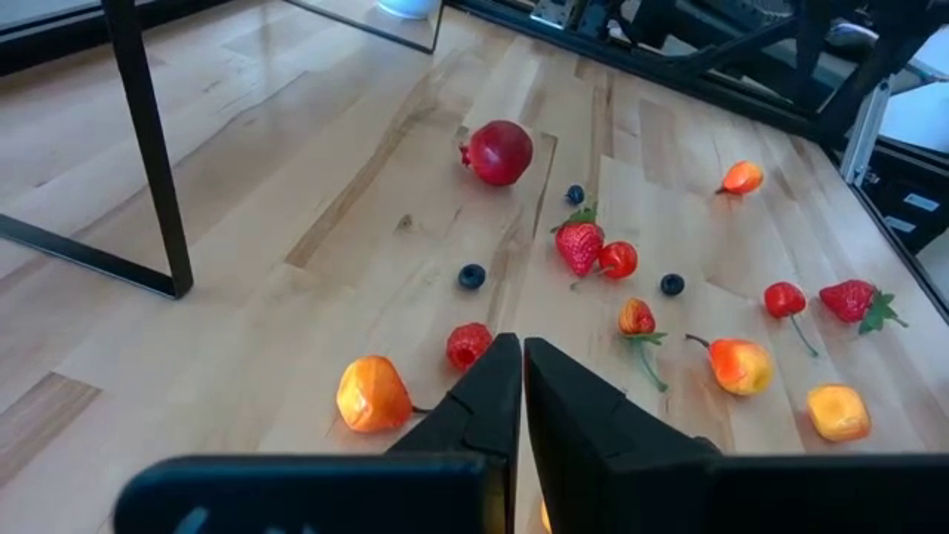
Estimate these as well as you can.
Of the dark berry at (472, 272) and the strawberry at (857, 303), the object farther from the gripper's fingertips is the strawberry.
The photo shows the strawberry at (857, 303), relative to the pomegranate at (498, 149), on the right.
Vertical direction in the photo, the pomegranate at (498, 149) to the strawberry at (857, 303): down.
